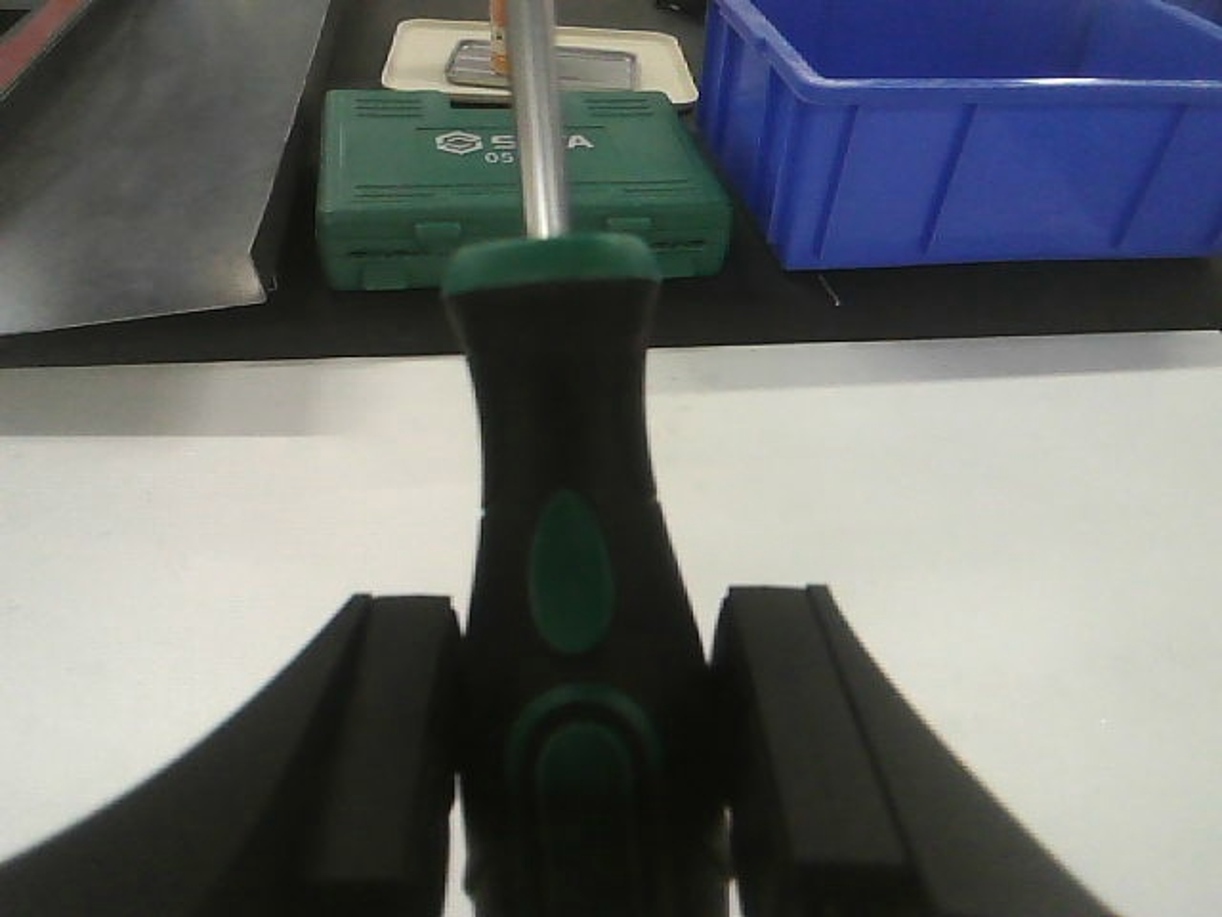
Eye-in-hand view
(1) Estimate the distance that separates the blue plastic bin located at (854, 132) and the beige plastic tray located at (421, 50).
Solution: Roughly 67.0 cm.
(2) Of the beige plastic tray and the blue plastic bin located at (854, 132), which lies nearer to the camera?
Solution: The nearer one is the blue plastic bin.
